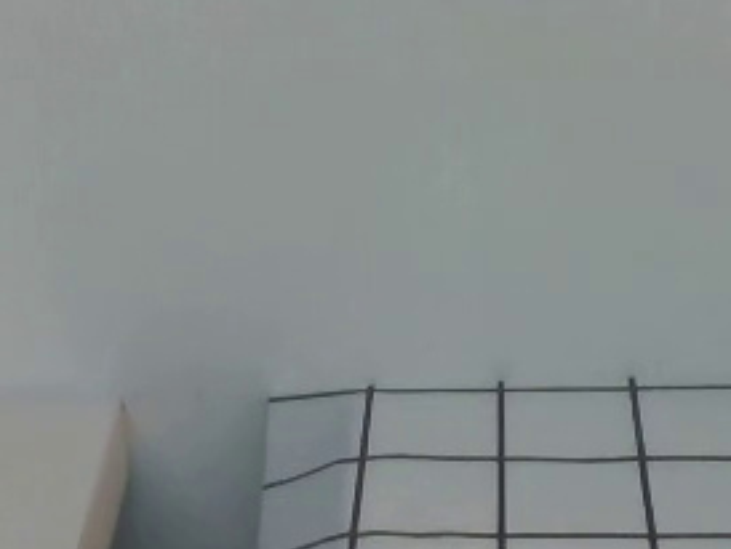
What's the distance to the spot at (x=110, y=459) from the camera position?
The camera is 670 mm from the spot at (x=110, y=459).
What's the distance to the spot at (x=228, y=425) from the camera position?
The camera is 694 mm from the spot at (x=228, y=425).
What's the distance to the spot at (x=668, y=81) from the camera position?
The camera is 606 mm from the spot at (x=668, y=81).
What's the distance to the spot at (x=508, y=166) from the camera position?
The camera is 626 mm from the spot at (x=508, y=166).
